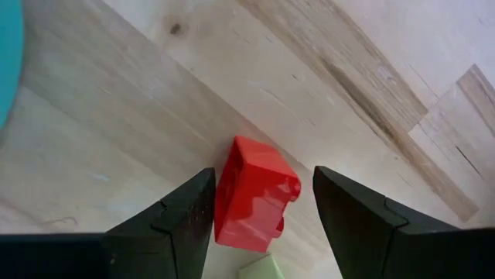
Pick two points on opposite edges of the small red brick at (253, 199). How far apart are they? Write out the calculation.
Physical span ≈ 4.0 cm
Endpoints: (236, 247), (273, 148)
Span in pixels = √((273 - 236)² + (247 - 148)²) = 106 px
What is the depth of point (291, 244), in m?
0.125
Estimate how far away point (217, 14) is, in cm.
9.2
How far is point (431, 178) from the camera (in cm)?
12.7
